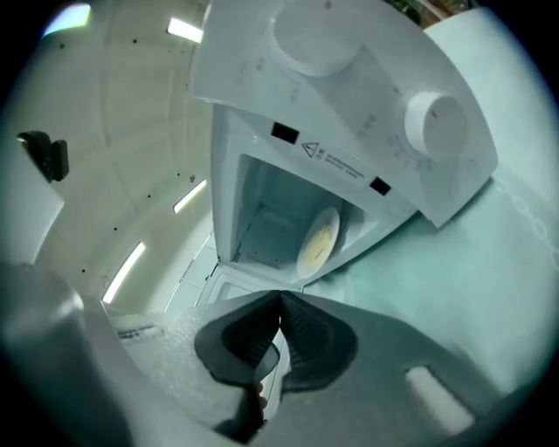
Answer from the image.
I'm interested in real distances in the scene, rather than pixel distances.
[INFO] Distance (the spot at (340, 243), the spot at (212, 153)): 222 mm
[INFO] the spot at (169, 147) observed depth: 2114 mm
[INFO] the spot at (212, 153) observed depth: 114 mm
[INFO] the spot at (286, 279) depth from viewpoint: 332 mm
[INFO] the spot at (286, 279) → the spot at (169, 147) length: 3551 mm
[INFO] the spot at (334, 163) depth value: 102 mm
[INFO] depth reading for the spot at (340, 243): 213 mm
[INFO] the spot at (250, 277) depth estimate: 314 mm
